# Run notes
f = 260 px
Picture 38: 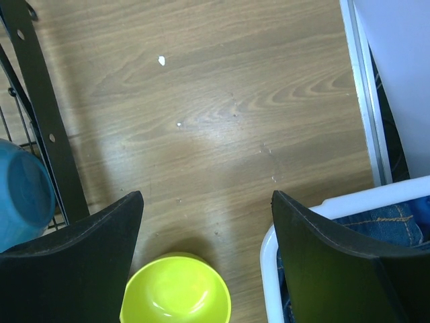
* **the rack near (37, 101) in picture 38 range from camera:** 237mm.
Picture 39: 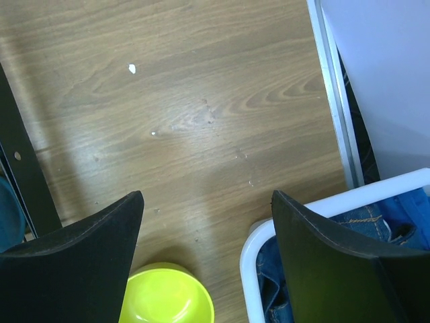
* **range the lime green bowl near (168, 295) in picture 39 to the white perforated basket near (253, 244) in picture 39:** 155mm.
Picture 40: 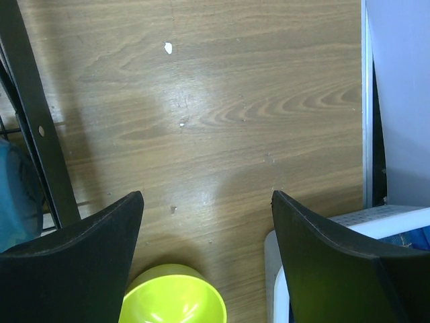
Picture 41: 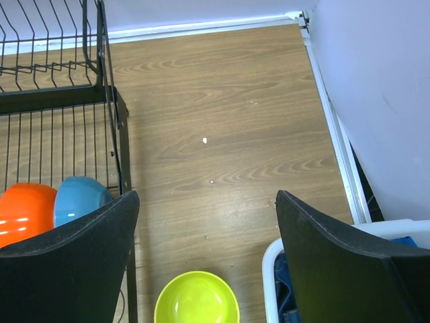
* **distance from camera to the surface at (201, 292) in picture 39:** 290mm.
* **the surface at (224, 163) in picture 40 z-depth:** 290mm.
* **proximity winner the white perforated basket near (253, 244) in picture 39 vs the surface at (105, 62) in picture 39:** The white perforated basket near (253, 244) in picture 39.
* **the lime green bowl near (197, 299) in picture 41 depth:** 392mm.
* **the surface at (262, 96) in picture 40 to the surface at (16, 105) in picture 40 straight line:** 219mm.
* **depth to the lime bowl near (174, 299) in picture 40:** 295mm.
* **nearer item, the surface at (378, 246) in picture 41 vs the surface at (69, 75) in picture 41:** The surface at (378, 246) in picture 41.
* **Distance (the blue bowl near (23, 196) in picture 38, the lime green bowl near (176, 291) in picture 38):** 193mm.
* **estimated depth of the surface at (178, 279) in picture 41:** 363mm.
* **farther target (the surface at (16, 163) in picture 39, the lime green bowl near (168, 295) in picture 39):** The lime green bowl near (168, 295) in picture 39.
